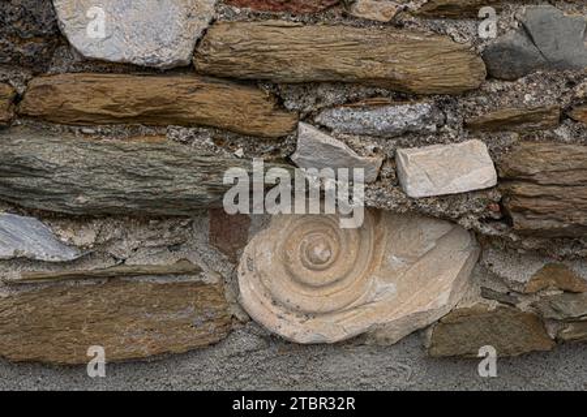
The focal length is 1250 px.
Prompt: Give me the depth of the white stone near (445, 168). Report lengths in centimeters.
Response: 156.5 cm

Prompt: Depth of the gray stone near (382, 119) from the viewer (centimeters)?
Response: 155.2 cm

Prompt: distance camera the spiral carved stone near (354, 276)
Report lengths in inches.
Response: 65.3 in

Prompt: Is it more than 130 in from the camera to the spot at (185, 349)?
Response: no

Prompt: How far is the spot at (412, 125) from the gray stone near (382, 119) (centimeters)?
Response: 3.9 cm

